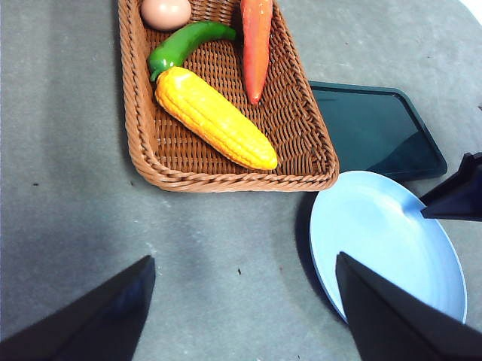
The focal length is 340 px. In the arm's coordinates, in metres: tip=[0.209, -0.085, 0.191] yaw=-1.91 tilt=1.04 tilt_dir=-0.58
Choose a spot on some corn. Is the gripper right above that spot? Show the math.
Corn: pixel (215, 117)
Where the gripper would land: (162, 351)
Error right in the picture: about 0.012 m
Error up in the picture: about 0.186 m
Picture right, in the arm's axes = (cos(yaw), sin(yaw)) = (cos(-1.91), sin(-1.91)) = (-0.333, -0.943)
Picture up, in the arm's axes = (-sin(yaw), cos(yaw)) = (0.943, -0.333)
Move = error right * picture right + error up * picture up = 0.012 * (-0.333, -0.943) + 0.186 * (0.943, -0.333) = (0.171, -0.073) m
Goal = tip + move = (0.209, -0.085) + (0.171, -0.073) = (0.380, -0.158) m
Distance to move = sqrt(0.171^2 + (-0.073)^2) = 0.186 m
Lined up (within 0.02 m)? 0.186 >= 0.02, so no
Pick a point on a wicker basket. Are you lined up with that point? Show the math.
Wicker basket: pixel (144, 144)
Where the gripper would land: (162, 351)
Error right in the picture: about -0.045 m
Error up in the picture: about 0.128 m
Picture right, in the arm's axes = (cos(yaw), sin(yaw)) = (cos(-1.91), sin(-1.91)) = (-0.333, -0.943)
Picture up, in the arm's axes = (-sin(yaw), cos(yaw)) = (0.943, -0.333)
Move = error right * picture right + error up * picture up = -0.045 * (-0.333, -0.943) + 0.128 * (0.943, -0.333) = (0.136, 0.000) m
Goal = tip + move = (0.209, -0.085) + (0.136, 0.000) = (0.345, -0.085) m
Distance to move = sqrt(0.136^2 + 0.000^2) = 0.136 m
Lined up (within 0.02 m)? 0.136 >= 0.02, so no
